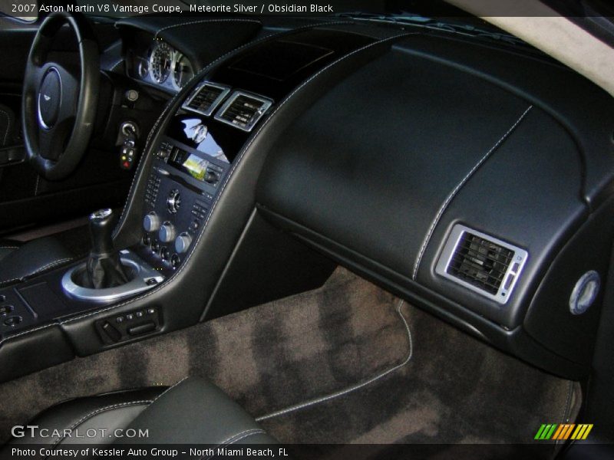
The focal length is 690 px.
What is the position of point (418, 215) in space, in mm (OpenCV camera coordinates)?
(225, -29, 1390)

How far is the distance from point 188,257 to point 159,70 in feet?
3.22

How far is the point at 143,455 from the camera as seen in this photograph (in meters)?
1.23

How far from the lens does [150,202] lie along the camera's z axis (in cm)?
200

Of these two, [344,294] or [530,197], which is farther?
[344,294]

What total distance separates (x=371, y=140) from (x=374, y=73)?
0.26m

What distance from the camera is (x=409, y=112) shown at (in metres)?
1.53

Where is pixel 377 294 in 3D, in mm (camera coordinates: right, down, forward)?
(233, 210, 2256)

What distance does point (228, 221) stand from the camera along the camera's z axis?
1794mm

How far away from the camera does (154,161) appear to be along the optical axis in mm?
2020

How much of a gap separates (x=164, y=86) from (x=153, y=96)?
0.21 ft

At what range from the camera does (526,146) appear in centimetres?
133

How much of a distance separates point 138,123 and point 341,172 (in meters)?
1.01

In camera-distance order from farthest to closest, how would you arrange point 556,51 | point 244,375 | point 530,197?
1. point 244,375
2. point 530,197
3. point 556,51

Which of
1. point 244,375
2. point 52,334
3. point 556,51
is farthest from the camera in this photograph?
point 244,375

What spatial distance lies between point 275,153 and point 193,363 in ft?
2.03

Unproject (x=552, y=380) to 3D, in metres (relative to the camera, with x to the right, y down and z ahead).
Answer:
(0.70, 0.43, 1.96)

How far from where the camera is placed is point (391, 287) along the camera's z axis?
1.58m

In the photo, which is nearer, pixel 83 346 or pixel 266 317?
pixel 83 346

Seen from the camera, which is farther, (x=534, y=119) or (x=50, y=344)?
(x=50, y=344)

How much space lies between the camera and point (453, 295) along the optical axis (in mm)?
1344

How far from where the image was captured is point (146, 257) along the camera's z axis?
6.42ft

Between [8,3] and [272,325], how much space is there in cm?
225
